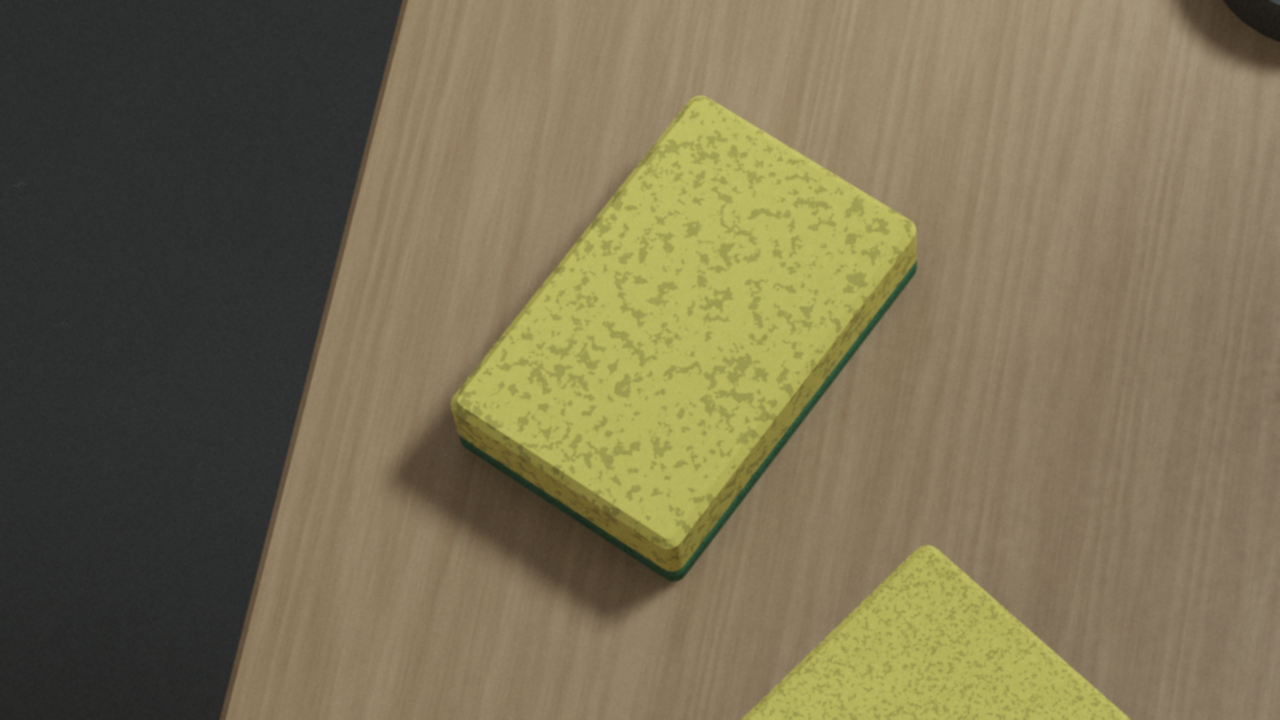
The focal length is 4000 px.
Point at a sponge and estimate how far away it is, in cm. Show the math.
Location: (686, 336)
Edge pixels: (554, 505), (815, 163)
Apparent size = sqrt((815 - 554)**2 + (505 - 163)**2) = 430 px
True size ~ 11.2 cm
Distance = focal length * true size / apparent size = 4000 * 11.2 / 430 = 104.2 cm
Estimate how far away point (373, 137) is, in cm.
107.6
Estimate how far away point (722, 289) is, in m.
1.022
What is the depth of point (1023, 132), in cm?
106.3
